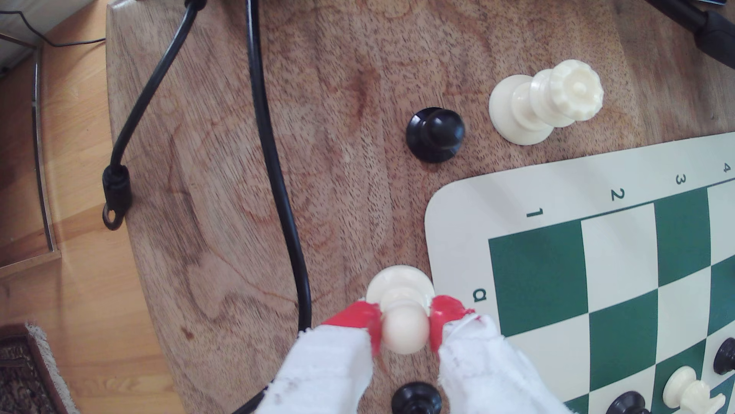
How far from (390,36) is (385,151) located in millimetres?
40

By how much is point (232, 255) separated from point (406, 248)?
6.0 cm

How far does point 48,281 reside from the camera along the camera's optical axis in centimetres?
81.1

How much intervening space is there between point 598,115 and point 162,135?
0.529 ft

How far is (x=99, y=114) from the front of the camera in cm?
78.3

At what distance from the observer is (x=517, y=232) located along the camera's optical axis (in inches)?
6.29

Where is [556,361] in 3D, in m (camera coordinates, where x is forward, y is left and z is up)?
(0.166, -0.066, -0.057)

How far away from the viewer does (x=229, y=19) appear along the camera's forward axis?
149 millimetres

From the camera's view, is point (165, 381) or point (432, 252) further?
point (165, 381)

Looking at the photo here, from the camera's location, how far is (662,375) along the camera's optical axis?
17.1 centimetres

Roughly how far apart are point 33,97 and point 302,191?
1.047 metres

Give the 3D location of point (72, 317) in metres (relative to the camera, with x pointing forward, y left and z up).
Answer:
(0.826, 0.725, -0.232)

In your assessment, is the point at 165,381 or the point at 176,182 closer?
the point at 176,182

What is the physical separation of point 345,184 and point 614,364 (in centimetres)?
13.2

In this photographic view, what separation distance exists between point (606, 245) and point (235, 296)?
0.138m

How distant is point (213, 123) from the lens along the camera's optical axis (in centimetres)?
15.2

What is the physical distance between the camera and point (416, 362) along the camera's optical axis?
164mm

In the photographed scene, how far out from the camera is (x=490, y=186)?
15.8 cm

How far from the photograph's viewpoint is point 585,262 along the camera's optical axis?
162mm

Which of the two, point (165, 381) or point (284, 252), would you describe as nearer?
point (284, 252)

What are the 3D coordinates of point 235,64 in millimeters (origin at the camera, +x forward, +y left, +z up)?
(151, 53, 54)
